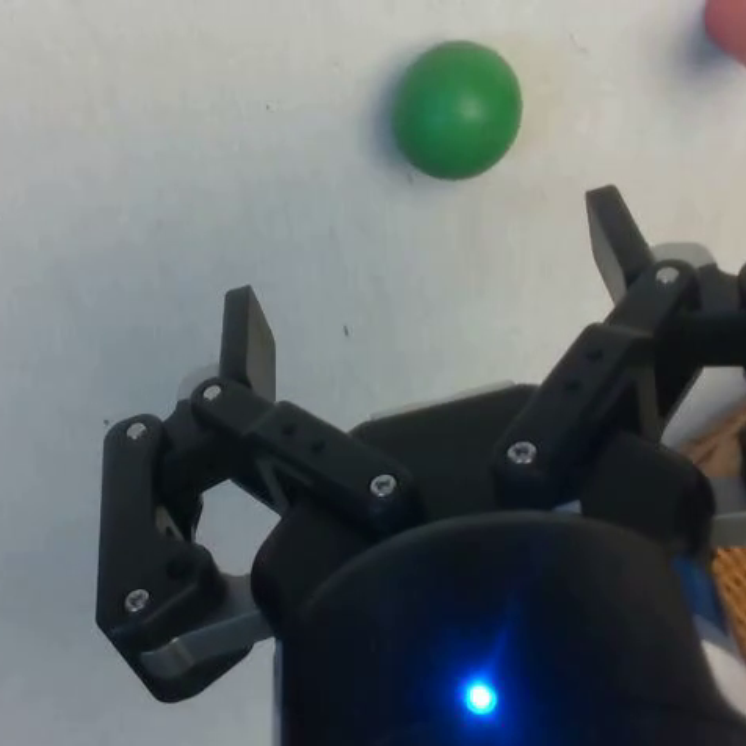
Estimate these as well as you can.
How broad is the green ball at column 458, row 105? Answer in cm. 4cm
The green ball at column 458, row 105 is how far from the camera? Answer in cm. 30cm
